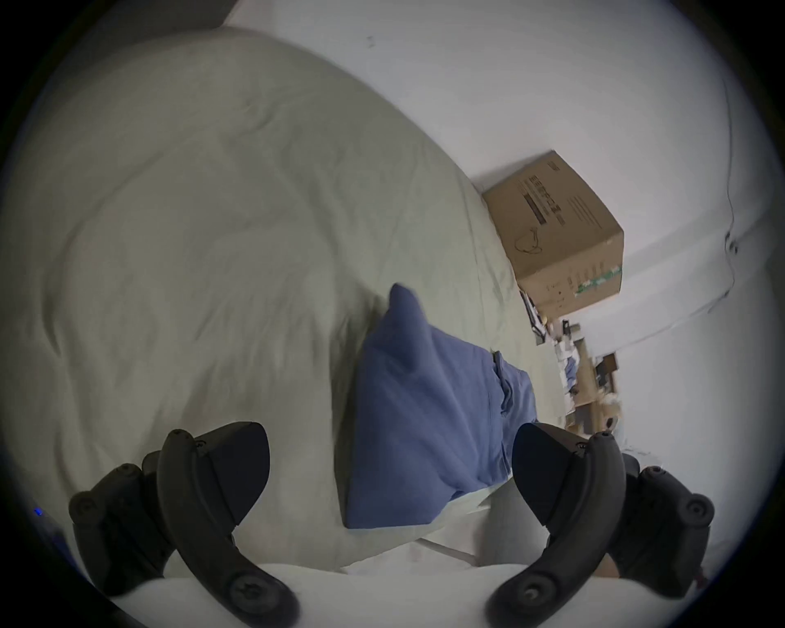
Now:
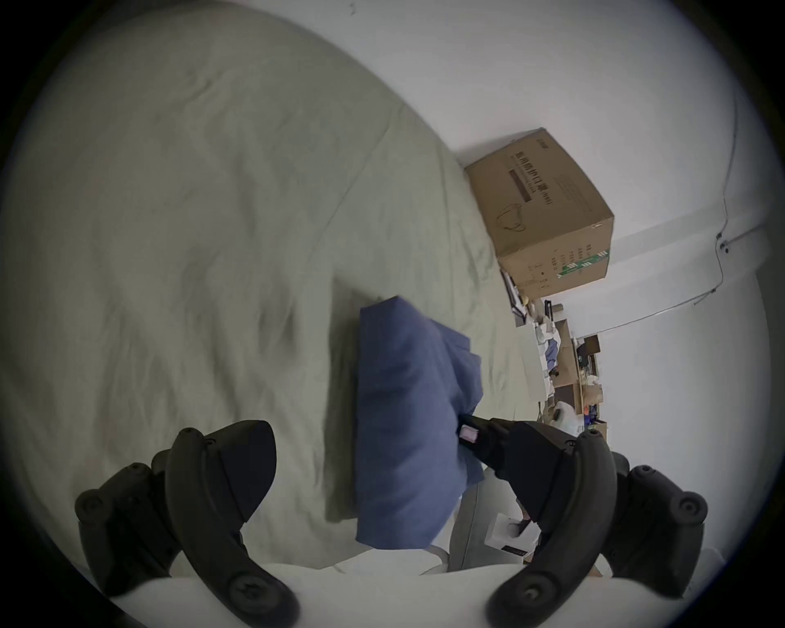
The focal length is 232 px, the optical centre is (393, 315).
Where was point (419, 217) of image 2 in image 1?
[451, 245]
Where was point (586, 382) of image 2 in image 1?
[605, 400]
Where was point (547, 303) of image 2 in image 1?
[565, 323]
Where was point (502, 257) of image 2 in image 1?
[521, 279]
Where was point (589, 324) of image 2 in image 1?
[606, 342]
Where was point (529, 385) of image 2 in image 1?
[550, 401]
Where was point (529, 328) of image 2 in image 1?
[549, 346]
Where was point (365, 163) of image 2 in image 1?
[405, 196]
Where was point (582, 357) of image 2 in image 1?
[601, 376]
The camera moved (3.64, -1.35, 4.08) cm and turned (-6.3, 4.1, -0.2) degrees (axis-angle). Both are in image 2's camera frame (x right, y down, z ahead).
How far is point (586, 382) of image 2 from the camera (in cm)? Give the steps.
Same point in image 1: (605, 400)
Lens distortion: too large to triangulate
Depth ≈ 183.0 cm
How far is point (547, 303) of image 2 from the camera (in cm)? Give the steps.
Same point in image 1: (565, 323)
Lens distortion: too large to triangulate
Depth ≈ 147.9 cm
